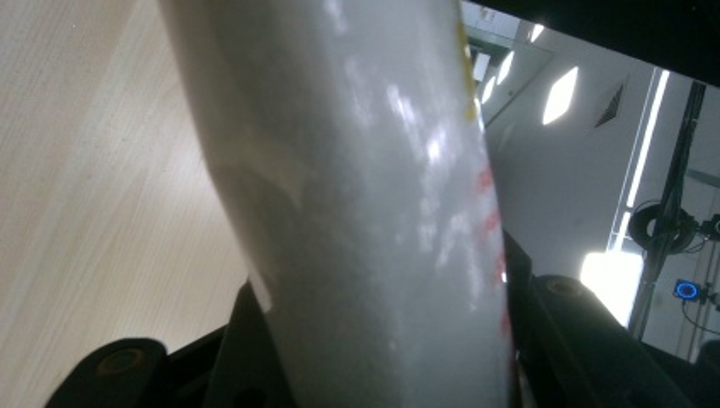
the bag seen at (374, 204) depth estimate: 2.2 inches
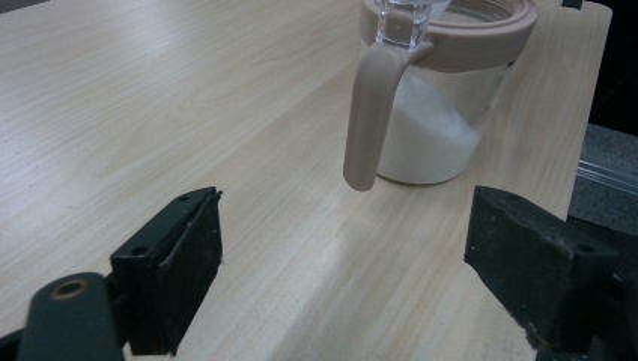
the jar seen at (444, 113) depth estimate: 6.5 inches
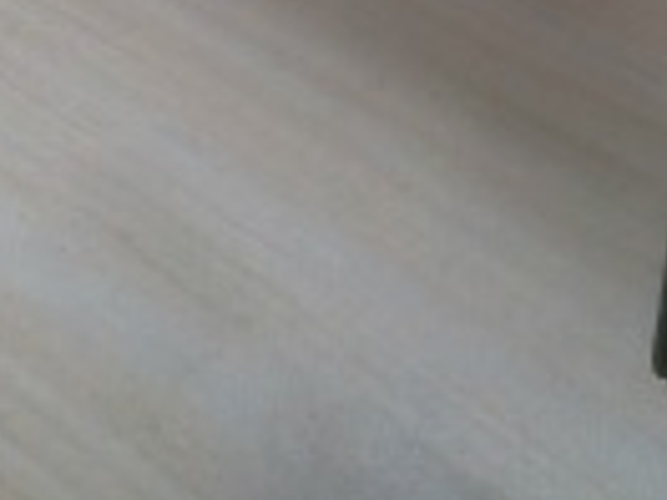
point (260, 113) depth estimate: 6.6 inches
